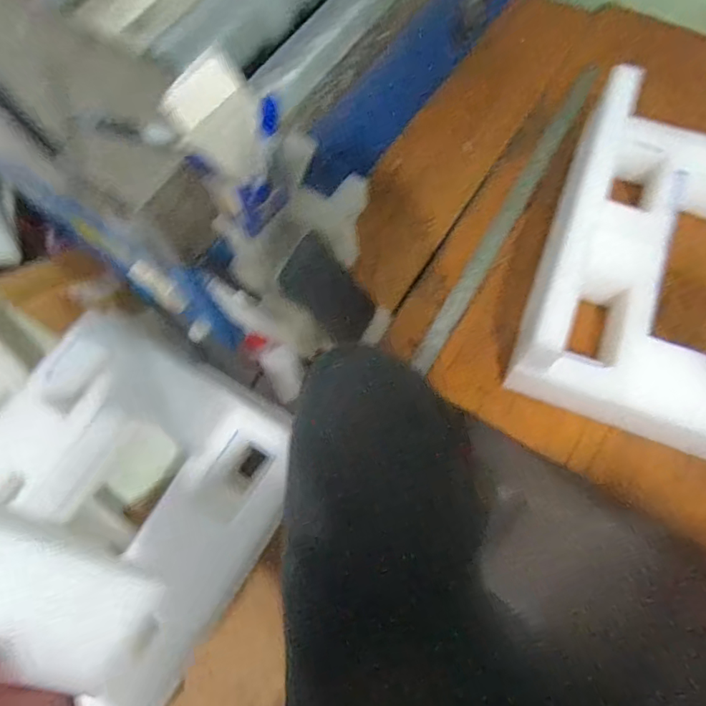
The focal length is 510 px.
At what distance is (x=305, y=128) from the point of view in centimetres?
55.4

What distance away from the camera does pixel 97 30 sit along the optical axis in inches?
19.91

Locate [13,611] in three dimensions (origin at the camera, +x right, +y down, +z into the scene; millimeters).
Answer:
(-193, 147, 291)

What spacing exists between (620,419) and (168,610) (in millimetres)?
617

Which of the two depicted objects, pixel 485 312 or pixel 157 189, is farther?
pixel 485 312

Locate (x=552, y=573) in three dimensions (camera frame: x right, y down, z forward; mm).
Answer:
(303, 334, 780)

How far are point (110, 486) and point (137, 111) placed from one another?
0.73m

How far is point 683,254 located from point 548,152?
0.814 feet

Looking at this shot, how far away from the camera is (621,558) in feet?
2.42

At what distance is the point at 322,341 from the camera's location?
0.62 metres

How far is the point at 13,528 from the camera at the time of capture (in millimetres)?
298

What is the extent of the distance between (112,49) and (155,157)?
0.15 metres

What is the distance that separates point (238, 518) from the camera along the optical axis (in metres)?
0.72

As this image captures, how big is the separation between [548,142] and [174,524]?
77.5 cm

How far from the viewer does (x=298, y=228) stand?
56.5cm

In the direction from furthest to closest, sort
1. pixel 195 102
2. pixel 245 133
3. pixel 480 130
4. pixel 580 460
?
pixel 480 130 → pixel 580 460 → pixel 245 133 → pixel 195 102

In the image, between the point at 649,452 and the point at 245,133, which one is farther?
the point at 649,452

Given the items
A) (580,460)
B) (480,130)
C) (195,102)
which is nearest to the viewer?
(195,102)

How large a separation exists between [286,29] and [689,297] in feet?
2.12

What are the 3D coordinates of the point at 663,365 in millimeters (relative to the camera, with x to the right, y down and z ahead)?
(364, 15, 602)

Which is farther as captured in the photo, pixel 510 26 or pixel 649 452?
pixel 510 26

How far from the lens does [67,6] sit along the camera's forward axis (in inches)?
20.46

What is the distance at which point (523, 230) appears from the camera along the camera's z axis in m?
0.75
